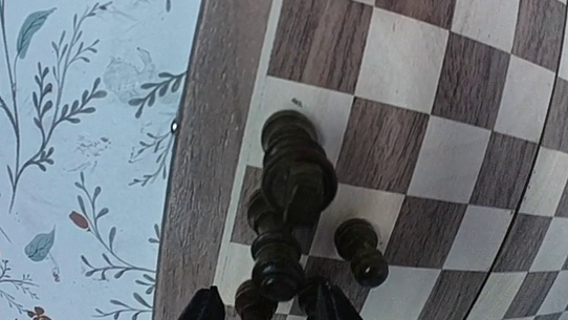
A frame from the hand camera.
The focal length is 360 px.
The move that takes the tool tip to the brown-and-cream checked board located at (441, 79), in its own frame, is 6.2 cm right, 5.1 cm up and 4.7 cm forward.
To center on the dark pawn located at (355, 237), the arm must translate right.
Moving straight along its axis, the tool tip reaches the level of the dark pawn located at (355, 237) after 2.4 cm.
